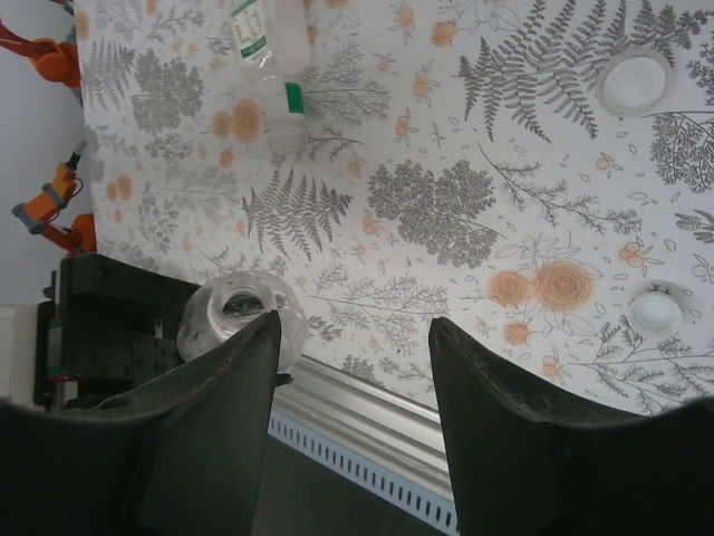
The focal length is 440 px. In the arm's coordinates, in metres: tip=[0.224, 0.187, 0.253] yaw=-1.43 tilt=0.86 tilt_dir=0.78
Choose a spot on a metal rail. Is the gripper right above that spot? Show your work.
Metal rail: pixel (368, 419)
Spot straight below the gripper: (534, 238)
Gap right in the picture ≈ -0.154 m
Gap up in the picture ≈ -0.210 m
Picture right, in the arm's axes = (cos(yaw), sin(yaw)) = (cos(-1.43), sin(-1.43)) = (0.140, -0.990)
Picture up, in the arm's axes = (-sin(yaw), cos(yaw)) = (0.990, 0.140)
Move = gap right × picture right + gap up × picture up = -0.154 × (0.140, -0.990) + (-0.210) × (0.990, 0.140) = (-0.229, 0.123) m
Goal = tip + move = (0.224, 0.187) + (-0.229, 0.123) = (-0.005, 0.310) m
Length of the move = √((-0.229)² + 0.123²) = 0.260 m
Lined up (within 0.02 m)? 0.260 ≥ 0.02, so no
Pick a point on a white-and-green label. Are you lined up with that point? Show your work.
White-and-green label: pixel (250, 25)
Spot straight below the gripper: (534, 238)
Gap right in the picture ≈ -0.237 m
Gap up in the picture ≈ 0.177 m
Picture right, in the arm's axes = (cos(yaw), sin(yaw)) = (cos(-1.43), sin(-1.43)) = (0.140, -0.990)
Picture up, in the arm's axes = (-sin(yaw), cos(yaw)) = (0.990, 0.140)
Move = gap right × picture right + gap up × picture up = -0.237 × (0.140, -0.990) + 0.177 × (0.990, 0.140) = (0.142, 0.259) m
Goal = tip + move = (0.224, 0.187) + (0.142, 0.259) = (0.366, 0.446) m
Length of the move = √(0.142² + 0.259²) = 0.295 m
Lined up (within 0.02 m)? 0.295 ≥ 0.02, so no
